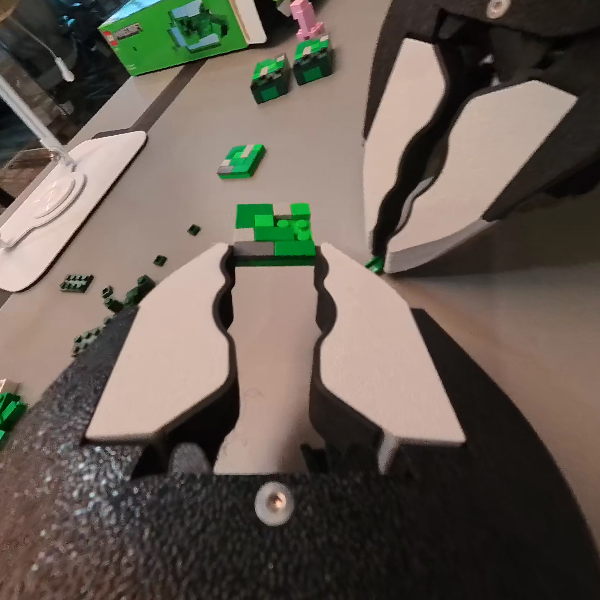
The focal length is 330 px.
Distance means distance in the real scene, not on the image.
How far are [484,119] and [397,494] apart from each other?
0.377ft

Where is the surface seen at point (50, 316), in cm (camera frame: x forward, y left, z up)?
(25.7, 20.5, -1.2)

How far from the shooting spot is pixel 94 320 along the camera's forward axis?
23.6 centimetres

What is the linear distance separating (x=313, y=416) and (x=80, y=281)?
26.4cm

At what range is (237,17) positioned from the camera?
35.0 centimetres

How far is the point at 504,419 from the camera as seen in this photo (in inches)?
2.84

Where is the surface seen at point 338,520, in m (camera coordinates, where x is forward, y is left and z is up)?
(0.052, -0.005, -0.031)

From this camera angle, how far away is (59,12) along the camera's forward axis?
2409mm

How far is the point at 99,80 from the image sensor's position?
2.357m

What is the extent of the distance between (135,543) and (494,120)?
0.139 metres

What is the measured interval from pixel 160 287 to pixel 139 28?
528 millimetres

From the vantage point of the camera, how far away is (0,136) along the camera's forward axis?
9.495 ft

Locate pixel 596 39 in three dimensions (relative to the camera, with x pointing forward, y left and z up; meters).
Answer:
(0.087, -0.075, 0.068)

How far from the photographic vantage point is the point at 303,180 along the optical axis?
0.232 meters

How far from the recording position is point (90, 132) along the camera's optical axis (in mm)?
447

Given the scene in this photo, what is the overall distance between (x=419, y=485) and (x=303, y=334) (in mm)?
115

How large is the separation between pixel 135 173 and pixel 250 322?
25.1 cm

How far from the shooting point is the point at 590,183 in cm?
13.1
